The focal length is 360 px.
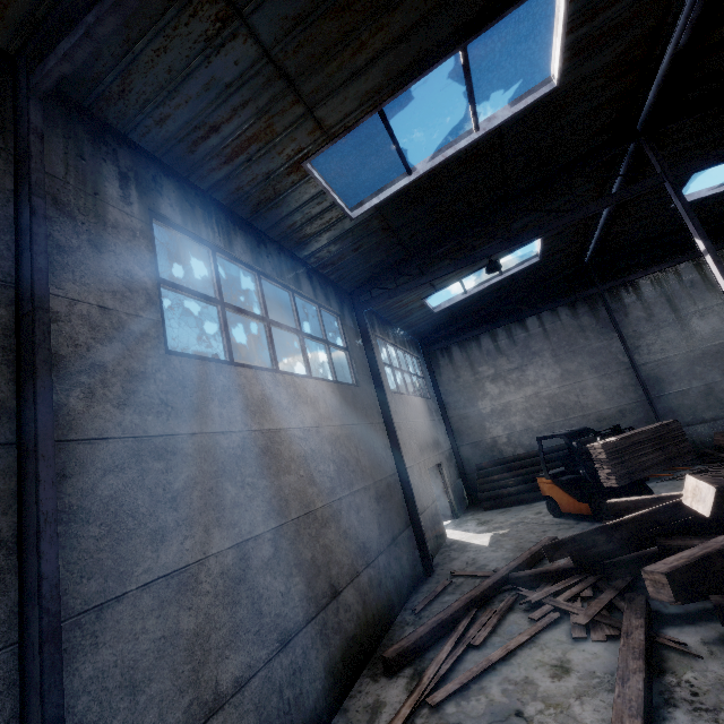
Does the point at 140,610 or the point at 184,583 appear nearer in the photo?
the point at 140,610

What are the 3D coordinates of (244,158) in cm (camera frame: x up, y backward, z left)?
(322, -574, 186)

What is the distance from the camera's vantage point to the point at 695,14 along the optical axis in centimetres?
585

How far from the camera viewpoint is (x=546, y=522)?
1062cm

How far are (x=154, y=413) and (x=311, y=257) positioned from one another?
5837mm

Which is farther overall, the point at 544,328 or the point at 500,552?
the point at 544,328

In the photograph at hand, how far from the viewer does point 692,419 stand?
44.8 feet

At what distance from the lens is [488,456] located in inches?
645

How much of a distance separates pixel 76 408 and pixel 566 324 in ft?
56.3

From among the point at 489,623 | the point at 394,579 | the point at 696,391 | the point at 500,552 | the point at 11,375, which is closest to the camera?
the point at 11,375

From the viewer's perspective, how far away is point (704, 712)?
3.48 m

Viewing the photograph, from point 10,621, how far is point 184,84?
5.62 meters

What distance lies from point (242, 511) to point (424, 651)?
3.84 m

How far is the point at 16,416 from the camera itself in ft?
9.20

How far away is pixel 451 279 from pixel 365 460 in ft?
24.8

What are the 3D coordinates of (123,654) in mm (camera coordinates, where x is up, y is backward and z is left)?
(-2360, -2922, 1922)

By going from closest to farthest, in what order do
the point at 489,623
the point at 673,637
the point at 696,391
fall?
the point at 673,637 → the point at 489,623 → the point at 696,391

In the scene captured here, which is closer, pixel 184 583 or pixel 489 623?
pixel 184 583

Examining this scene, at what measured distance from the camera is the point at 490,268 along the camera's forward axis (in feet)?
31.4

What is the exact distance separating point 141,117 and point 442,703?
8.36 meters

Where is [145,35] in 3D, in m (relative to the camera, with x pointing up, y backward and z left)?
(3.59, -3.98, 2.38)

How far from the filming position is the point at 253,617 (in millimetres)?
4145

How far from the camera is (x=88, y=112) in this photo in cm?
440
